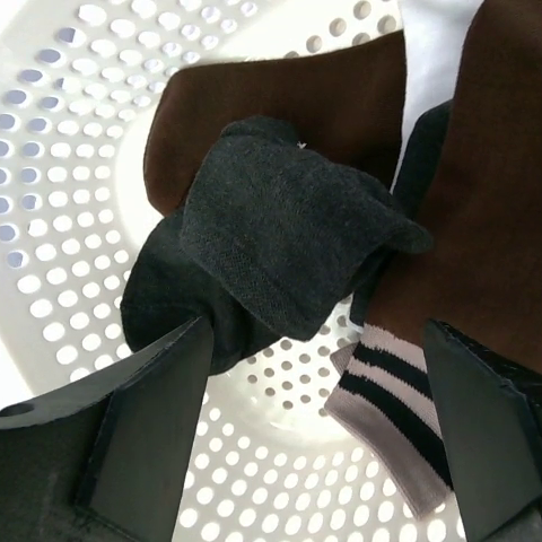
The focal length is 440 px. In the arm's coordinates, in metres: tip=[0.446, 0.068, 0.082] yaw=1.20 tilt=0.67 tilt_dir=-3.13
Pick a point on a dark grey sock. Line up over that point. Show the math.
Dark grey sock: at (279, 237)
Where the gripper would land: (331, 317)
Gap right in the picture ≈ -0.019 m
Gap up in the picture ≈ 0.030 m
Picture right, in the arm's axes = (cos(yaw), sin(yaw)) = (cos(1.20), sin(1.20)) = (0.362, 0.932)
Picture up, in the arm's axes = (-sin(yaw), cos(yaw)) = (-0.932, 0.362)
Move = gap right × picture right + gap up × picture up = -0.019 × (0.362, 0.932) + 0.030 × (-0.932, 0.362) = (-0.035, -0.007) m
New position = tip + move = (0.446, 0.068) + (-0.035, -0.007) = (0.411, 0.061) m
Length of the move = √((-0.035)² + (-0.007)²) = 0.036 m
Lined up before the move (within 0.02 m)? 0.036 ≥ 0.02, so no
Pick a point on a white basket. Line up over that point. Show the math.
White basket: at (64, 169)
Where the gripper would land: (331, 317)
Gap right in the picture ≈ -0.134 m
Gap up in the picture ≈ 0.051 m
Picture right, in the arm's axes = (cos(yaw), sin(yaw)) = (cos(1.20), sin(1.20)) = (0.362, 0.932)
Picture up, in the arm's axes = (-sin(yaw), cos(yaw)) = (-0.932, 0.362)
Move = gap right × picture right + gap up × picture up = -0.134 × (0.362, 0.932) + 0.051 × (-0.932, 0.362) = (-0.096, -0.106) m
New position = tip + move = (0.446, 0.068) + (-0.096, -0.106) = (0.350, -0.038) m
Length of the move = √((-0.096)² + (-0.106)²) = 0.143 m
Lined up before the move (within 0.02 m)? 0.143 ≥ 0.02, so no
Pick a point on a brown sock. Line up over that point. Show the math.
Brown sock: at (539, 192)
Where the gripper would land: (331, 317)
Gap right in the picture ≈ 0.065 m
Gap up in the picture ≈ 0.048 m
Picture right, in the arm's axes = (cos(yaw), sin(yaw)) = (cos(1.20), sin(1.20)) = (0.362, 0.932)
Picture up, in the arm's axes = (-sin(yaw), cos(yaw)) = (-0.932, 0.362)
Move = gap right × picture right + gap up × picture up = 0.065 × (0.362, 0.932) + 0.048 × (-0.932, 0.362) = (-0.021, 0.078) m
New position = tip + move = (0.446, 0.068) + (-0.021, 0.078) = (0.425, 0.146) m
Length of the move = √((-0.021)² + 0.078²) = 0.081 m
Lined up before the move (within 0.02 m)? 0.081 ≥ 0.02, so no
